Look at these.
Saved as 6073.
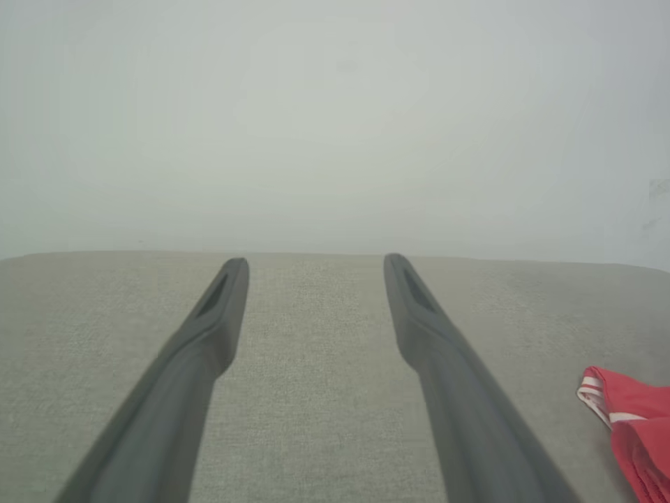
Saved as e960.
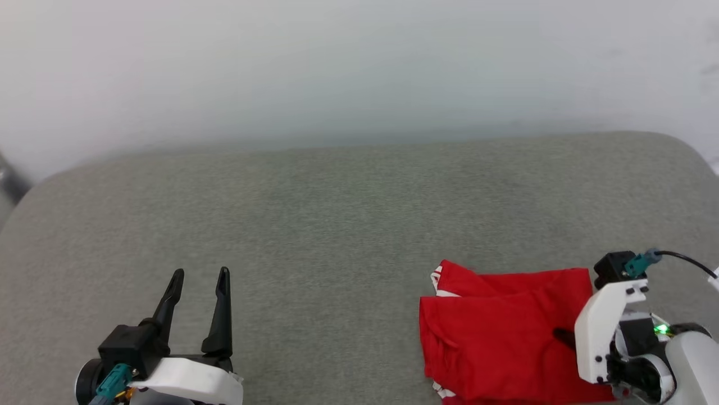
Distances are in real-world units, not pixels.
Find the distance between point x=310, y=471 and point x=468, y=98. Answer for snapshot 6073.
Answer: Around 58.4 centimeters
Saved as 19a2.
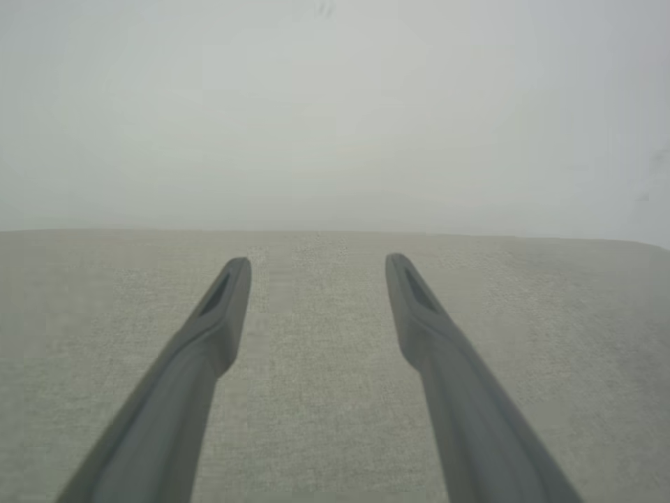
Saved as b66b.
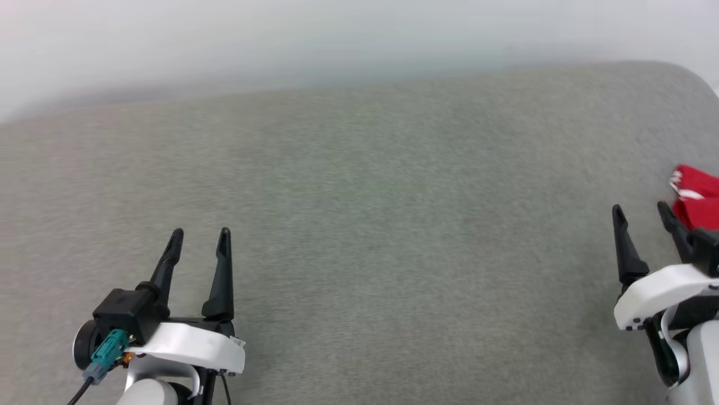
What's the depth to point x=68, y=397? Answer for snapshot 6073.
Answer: Around 25.1 centimeters
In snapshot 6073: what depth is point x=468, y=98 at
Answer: Around 57.2 centimeters
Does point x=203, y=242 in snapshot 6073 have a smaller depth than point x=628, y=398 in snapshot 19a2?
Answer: No
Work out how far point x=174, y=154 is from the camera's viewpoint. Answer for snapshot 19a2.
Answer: Around 51.1 centimeters
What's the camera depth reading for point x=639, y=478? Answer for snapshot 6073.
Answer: Around 22.7 centimeters
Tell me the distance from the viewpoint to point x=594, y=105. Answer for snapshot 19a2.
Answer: Around 57.7 centimeters
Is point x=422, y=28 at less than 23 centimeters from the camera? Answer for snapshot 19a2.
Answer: No
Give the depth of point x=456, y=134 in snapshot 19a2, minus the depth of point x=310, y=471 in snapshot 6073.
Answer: 34.0 centimeters
